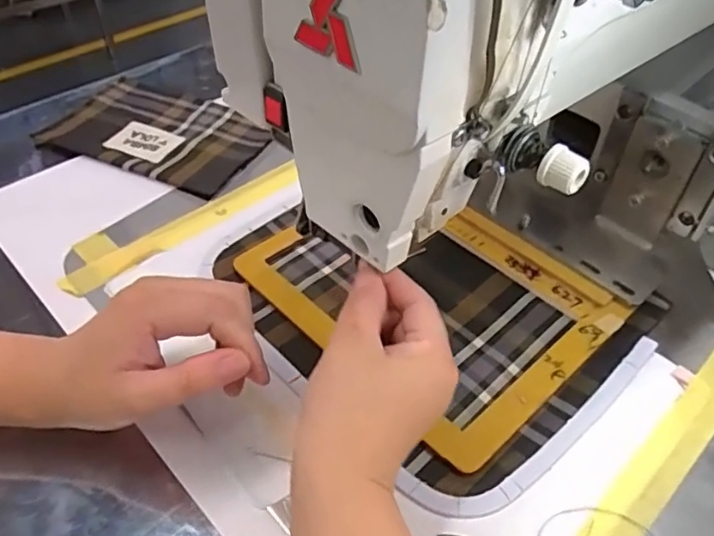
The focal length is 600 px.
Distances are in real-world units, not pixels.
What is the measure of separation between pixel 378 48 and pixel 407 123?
0.030m

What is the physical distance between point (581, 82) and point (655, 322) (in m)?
0.170

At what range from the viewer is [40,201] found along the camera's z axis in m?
0.461

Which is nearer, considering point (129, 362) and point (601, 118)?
point (129, 362)

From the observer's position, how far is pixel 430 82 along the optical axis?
0.221 metres

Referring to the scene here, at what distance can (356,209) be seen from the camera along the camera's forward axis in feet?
0.995

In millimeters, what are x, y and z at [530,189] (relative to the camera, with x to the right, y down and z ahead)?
(137, -62, 475)

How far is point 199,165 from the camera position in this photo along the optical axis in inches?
19.36

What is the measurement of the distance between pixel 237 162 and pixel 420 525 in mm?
321

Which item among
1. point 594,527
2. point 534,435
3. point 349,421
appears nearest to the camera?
point 349,421

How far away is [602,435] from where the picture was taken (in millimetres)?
338

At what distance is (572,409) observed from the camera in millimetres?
348

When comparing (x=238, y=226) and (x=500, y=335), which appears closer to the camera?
(x=500, y=335)

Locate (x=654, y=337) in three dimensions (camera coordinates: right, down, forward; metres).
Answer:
(0.191, 0.044, 0.387)

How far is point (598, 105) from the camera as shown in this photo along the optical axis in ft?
1.366

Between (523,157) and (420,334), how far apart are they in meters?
0.097

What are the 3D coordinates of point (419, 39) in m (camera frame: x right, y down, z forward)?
(0.022, -0.080, 0.210)

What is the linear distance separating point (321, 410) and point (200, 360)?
6.3 cm

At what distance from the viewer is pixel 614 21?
0.294 m

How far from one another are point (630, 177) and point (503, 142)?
175mm

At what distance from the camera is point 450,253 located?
43.9cm

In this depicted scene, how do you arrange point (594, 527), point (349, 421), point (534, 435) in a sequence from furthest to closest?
point (534, 435) → point (594, 527) → point (349, 421)
